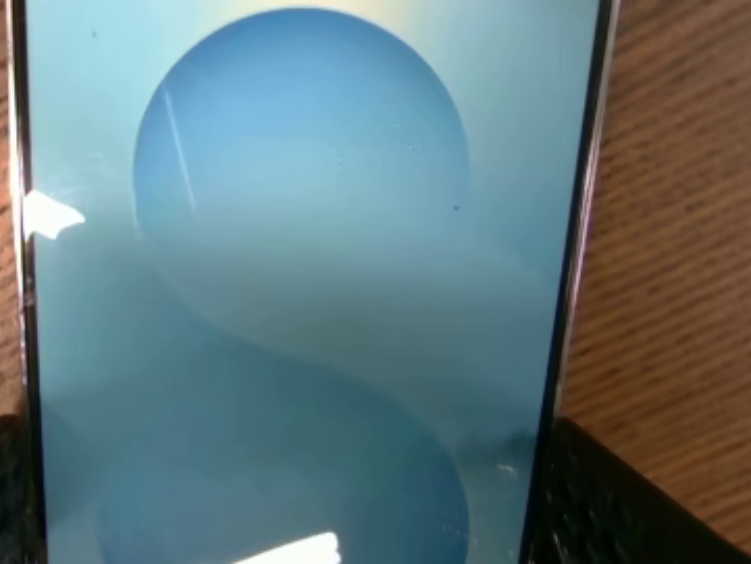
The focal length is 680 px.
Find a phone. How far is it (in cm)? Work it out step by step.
Position in the image: (311, 9)
Edge pixels: (15, 214), (585, 214)
Apparent size = 585 − 15 = 570 px
Physical size ≈ 7.1 cm
Depth = focal length × physical size ÷ apparent size = 680 × 7.1 ÷ 570 = 8.5 cm
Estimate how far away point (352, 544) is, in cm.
9.3
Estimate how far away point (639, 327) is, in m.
0.095
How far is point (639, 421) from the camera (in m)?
0.099
